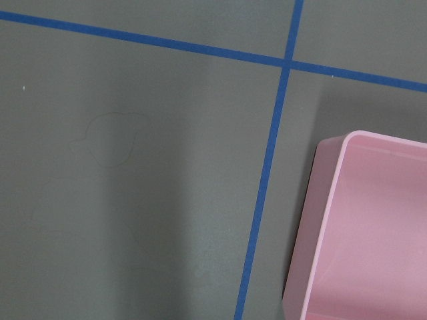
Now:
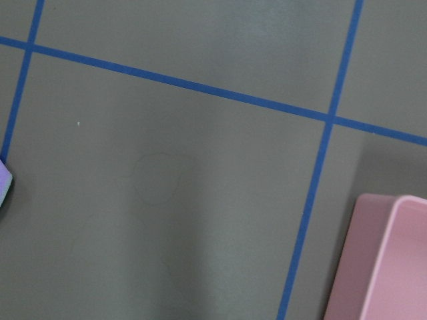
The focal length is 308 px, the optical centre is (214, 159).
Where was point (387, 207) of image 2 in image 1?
[338, 145]
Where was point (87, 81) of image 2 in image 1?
[28, 42]
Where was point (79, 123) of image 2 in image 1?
[24, 87]
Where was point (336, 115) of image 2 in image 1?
[293, 59]
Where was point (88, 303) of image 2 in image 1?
[54, 269]
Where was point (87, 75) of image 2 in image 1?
[28, 35]
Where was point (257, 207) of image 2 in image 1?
[217, 162]
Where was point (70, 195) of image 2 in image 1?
[24, 163]
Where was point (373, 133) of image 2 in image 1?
[332, 76]
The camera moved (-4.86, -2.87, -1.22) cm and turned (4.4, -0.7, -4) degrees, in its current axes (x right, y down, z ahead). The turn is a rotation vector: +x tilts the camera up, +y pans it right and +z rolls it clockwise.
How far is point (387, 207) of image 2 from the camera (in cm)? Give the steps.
Match in image 1: (338, 145)
Lens distortion: small
Without the rotation = (338, 145) rotated by (-4.4, 0.7, 4) degrees = (342, 178)
Parallax in x = 342 − 387 = -45 px
Pixels from centre = 342 − 214 = 128 px
Depth = (focal length × move right − pixels from centre × move ahead) ÷ parallax = (308 × (-4.86) − 128 × (-1.22)) ÷ (-45) = (-1496.88 − (-156.16)) ÷ (-45) = -1340.72 ÷ (-45) = 29.8 cm
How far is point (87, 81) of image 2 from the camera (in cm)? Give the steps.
Match in image 1: (28, 42)
Lens distortion: small
Without the rotation = (28, 42) rotated by (-4.4, 0.7, 4) degrees = (45, 57)
Parallax in x = 45 − 87 = -42 px
Pixels from centre = 45 − 214 = -169 px
Depth = (focal length × move right − pixels from centre × move ahead) ÷ parallax = (308 × (-4.86) − (-169) × (-1.22)) ÷ (-42) = (-1496.88 − 206.18) ÷ (-42) = -1703.06 ÷ (-42) = 40.5 cm
